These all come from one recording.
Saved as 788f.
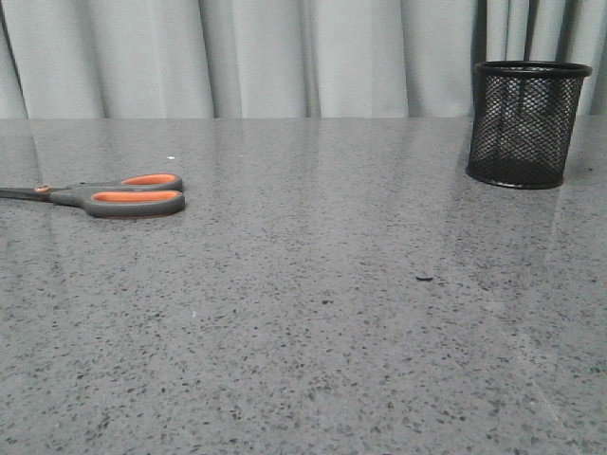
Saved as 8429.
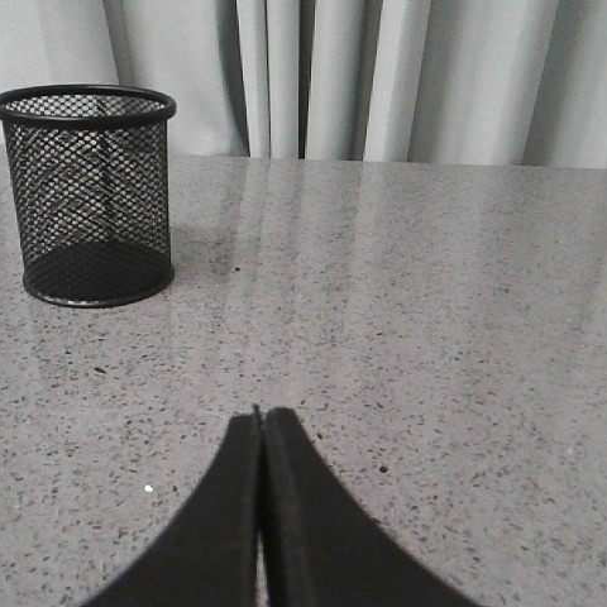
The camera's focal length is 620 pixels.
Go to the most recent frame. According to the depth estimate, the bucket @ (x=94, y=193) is 11 inches from the camera.
